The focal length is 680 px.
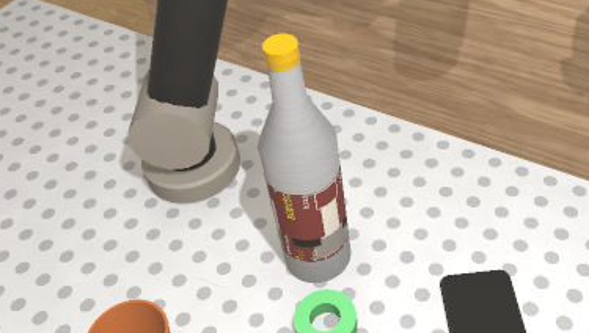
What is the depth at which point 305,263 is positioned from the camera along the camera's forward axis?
73.6 cm

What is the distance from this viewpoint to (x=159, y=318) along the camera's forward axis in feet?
2.239

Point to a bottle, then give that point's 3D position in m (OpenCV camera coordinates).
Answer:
(302, 171), at (0.008, 0.004, 0.629)

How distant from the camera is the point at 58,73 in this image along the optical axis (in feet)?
3.575

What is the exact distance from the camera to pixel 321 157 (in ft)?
2.060

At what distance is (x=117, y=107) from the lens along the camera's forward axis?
3.324ft

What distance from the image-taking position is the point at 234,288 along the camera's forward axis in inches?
30.41

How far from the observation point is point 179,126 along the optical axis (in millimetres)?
780

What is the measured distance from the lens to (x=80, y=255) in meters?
0.835
